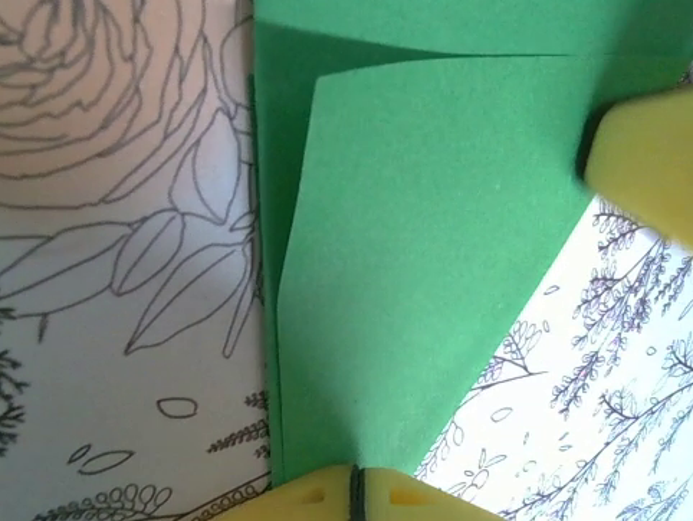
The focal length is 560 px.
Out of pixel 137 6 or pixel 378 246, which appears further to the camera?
pixel 378 246

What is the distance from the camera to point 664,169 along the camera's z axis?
0.090 m

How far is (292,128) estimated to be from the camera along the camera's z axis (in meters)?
0.068

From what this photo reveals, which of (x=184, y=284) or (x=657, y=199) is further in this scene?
(x=657, y=199)

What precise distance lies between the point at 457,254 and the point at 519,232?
0.050ft

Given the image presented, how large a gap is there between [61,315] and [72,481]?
0.021m

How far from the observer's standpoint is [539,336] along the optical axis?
0.114 m

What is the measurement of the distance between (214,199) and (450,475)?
0.076 metres

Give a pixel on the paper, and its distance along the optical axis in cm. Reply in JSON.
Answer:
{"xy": [404, 262], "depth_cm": 8.4}

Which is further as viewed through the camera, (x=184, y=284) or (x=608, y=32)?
(x=608, y=32)

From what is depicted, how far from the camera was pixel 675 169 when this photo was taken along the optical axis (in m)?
0.088

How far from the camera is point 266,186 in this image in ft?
0.224

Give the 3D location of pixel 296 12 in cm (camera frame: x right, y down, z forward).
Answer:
(-0.6, -2.8, 6.4)

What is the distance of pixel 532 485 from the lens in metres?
0.132

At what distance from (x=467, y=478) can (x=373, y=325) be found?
51 mm

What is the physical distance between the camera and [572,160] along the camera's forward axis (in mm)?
100

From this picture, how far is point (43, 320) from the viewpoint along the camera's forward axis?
0.189 feet

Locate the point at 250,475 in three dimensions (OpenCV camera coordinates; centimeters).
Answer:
(-1.4, 3.1, 8.0)
